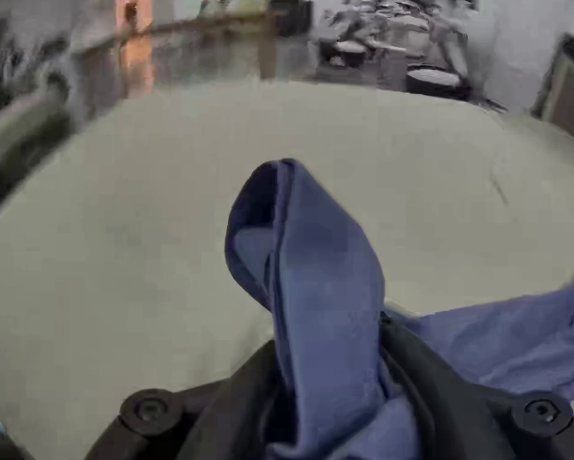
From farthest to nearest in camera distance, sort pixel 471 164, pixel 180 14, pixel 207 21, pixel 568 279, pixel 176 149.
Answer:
pixel 180 14 → pixel 207 21 → pixel 176 149 → pixel 471 164 → pixel 568 279

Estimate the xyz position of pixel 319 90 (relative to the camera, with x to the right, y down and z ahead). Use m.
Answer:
(0.100, -0.494, 0.831)

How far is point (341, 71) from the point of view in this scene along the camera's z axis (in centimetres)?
308.9

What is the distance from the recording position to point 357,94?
806 mm

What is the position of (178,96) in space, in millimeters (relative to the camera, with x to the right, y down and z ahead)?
(-443, -487, 871)

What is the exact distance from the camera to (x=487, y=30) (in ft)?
6.164

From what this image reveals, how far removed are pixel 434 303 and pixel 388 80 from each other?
3373 millimetres

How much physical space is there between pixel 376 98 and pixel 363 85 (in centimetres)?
222.1

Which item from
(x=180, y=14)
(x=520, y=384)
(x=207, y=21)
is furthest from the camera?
(x=180, y=14)

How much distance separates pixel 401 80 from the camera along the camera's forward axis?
261.7cm

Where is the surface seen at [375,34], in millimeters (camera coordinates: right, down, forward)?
(1425, -3506, 3556)

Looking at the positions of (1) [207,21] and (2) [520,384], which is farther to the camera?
(1) [207,21]

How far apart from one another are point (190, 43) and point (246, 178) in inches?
274.69

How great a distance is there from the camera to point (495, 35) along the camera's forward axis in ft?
5.791

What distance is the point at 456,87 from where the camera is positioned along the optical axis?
1766 mm

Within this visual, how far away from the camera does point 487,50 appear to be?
6.512 feet

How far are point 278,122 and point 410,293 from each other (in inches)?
20.41

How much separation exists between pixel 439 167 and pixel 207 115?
625 mm

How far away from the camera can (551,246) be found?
264mm

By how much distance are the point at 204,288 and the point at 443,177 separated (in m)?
0.438

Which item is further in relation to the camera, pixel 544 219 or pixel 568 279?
pixel 544 219

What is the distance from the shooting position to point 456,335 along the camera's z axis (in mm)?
165

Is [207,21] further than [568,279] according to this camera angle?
Yes
